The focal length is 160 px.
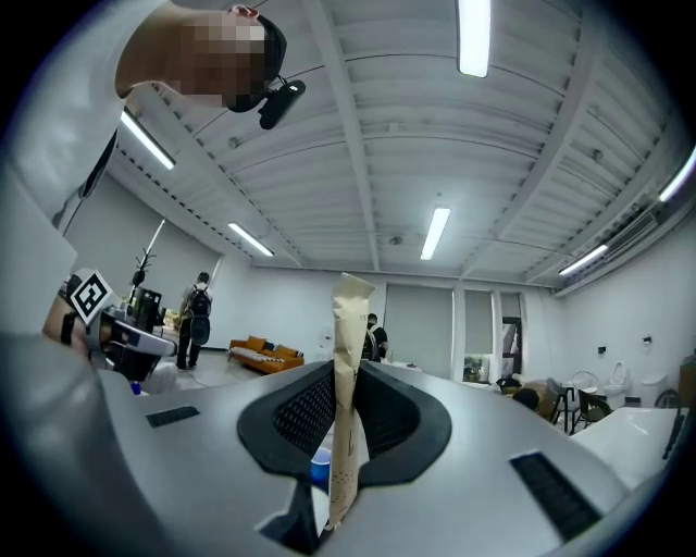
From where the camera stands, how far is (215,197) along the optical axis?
7.134 feet

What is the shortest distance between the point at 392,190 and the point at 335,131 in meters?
0.92

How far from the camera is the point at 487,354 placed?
8.989 ft

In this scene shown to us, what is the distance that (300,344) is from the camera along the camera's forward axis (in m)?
3.52

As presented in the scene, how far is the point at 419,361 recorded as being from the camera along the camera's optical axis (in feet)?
10.05

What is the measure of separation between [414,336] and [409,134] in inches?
134.39

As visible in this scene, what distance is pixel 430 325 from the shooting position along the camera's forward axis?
3257 mm

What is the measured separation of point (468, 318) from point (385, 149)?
140.22 inches

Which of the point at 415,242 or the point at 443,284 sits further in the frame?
the point at 443,284

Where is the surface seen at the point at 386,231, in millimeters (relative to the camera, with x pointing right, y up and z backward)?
(597, 753, -2542)

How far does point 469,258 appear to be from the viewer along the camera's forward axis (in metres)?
2.74

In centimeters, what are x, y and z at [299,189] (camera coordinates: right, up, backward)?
(-66.1, 117.3, -197.9)

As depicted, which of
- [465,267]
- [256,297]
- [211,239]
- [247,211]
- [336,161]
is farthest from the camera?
[256,297]

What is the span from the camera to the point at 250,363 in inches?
113.33

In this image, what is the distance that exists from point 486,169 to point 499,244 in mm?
1529

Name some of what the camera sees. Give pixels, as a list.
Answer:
- tan paper packet [348,359]

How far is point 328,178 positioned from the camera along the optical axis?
5.815 feet

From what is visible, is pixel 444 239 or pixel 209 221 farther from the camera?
pixel 209 221
